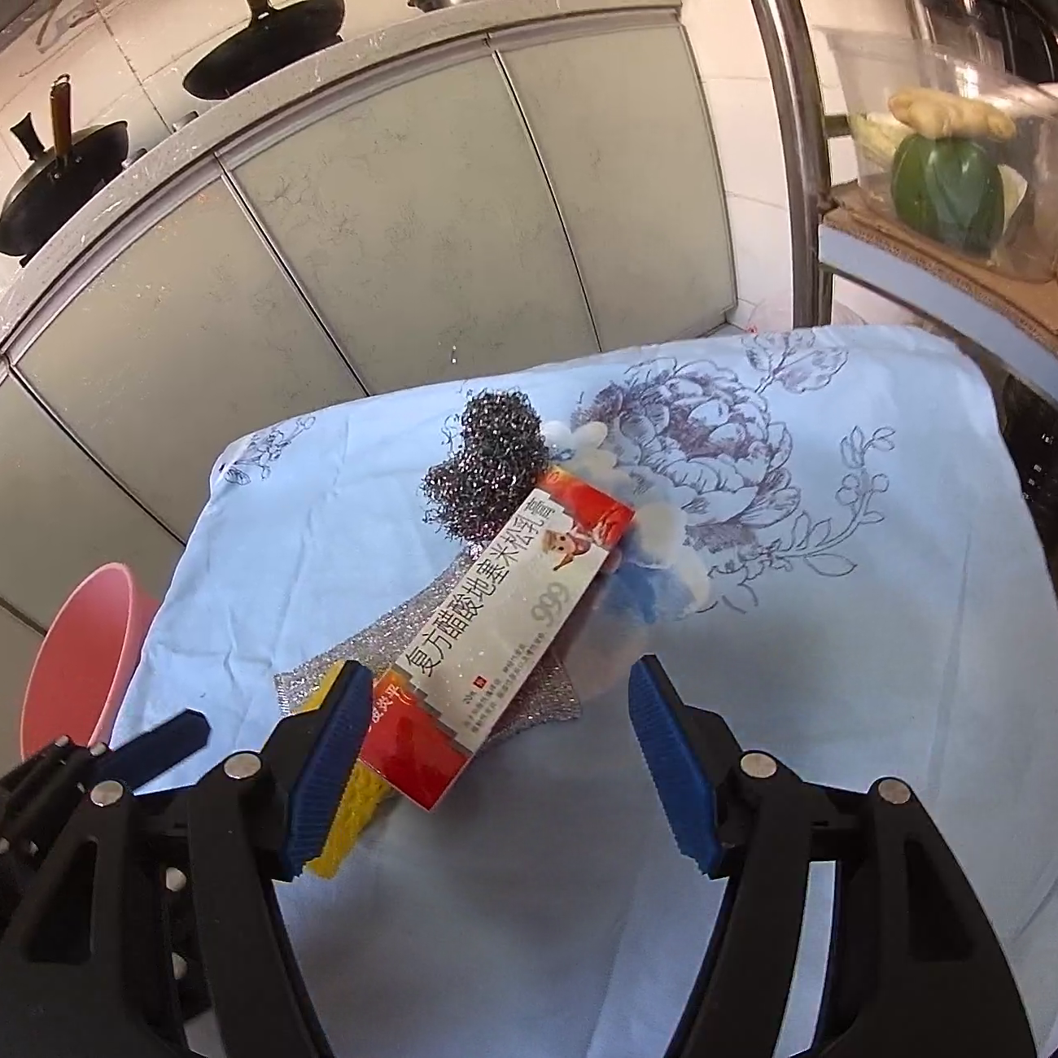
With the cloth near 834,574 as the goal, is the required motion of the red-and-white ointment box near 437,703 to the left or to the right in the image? Right.
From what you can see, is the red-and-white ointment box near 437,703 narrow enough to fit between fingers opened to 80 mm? Yes.
